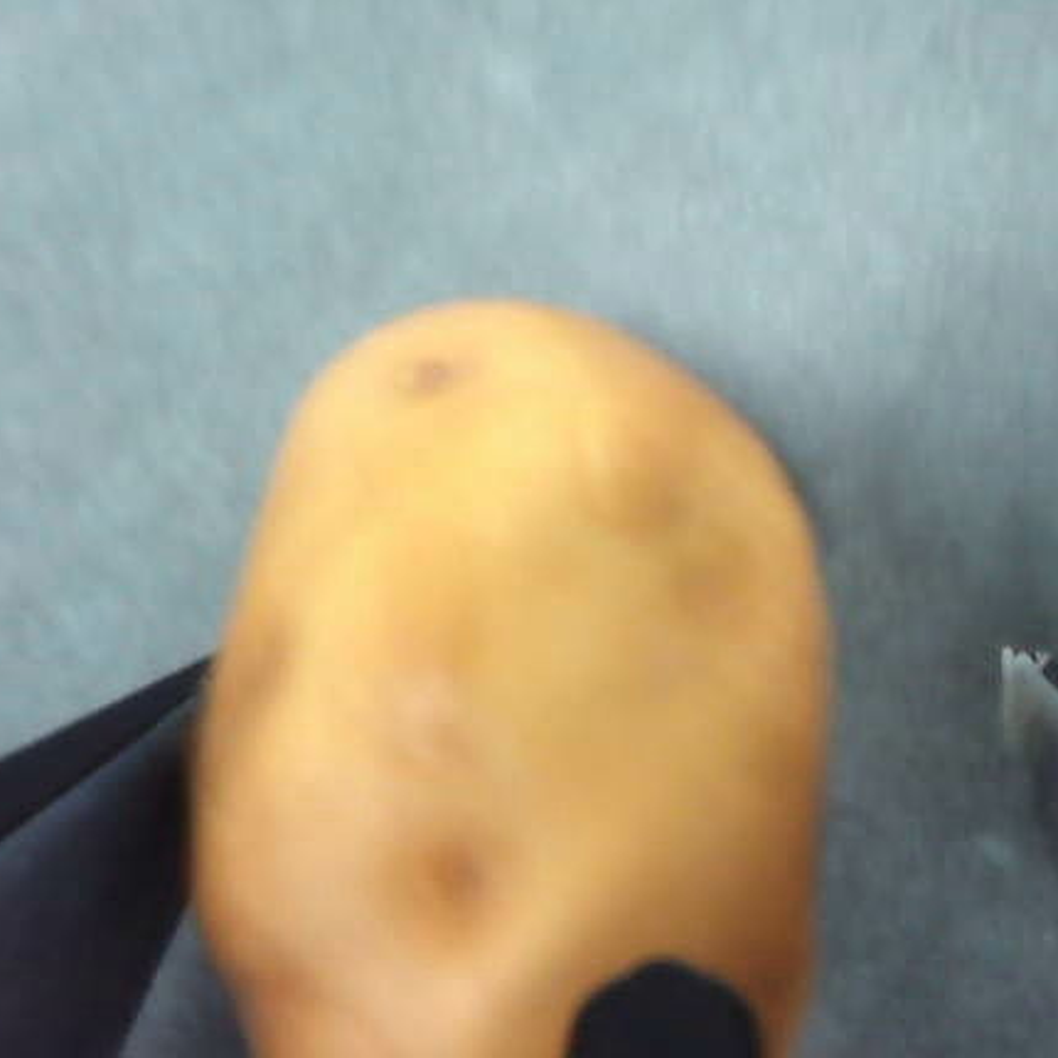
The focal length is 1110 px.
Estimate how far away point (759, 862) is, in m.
0.093
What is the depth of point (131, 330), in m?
0.164
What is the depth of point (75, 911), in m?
0.093
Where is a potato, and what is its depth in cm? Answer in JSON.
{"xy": [510, 665], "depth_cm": 8.9}
